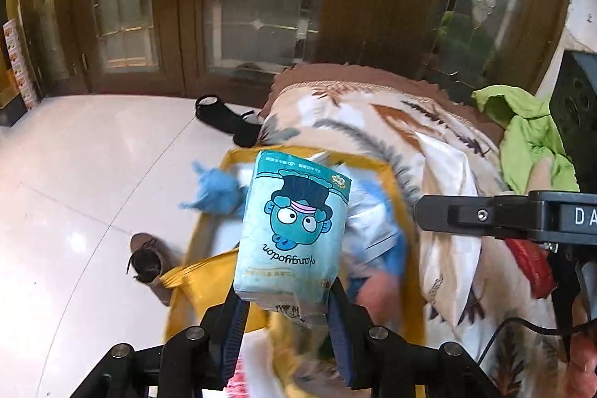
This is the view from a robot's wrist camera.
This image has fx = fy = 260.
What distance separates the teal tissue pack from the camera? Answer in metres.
0.107 m
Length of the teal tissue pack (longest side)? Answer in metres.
0.074 m
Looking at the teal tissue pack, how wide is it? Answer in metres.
0.045 m
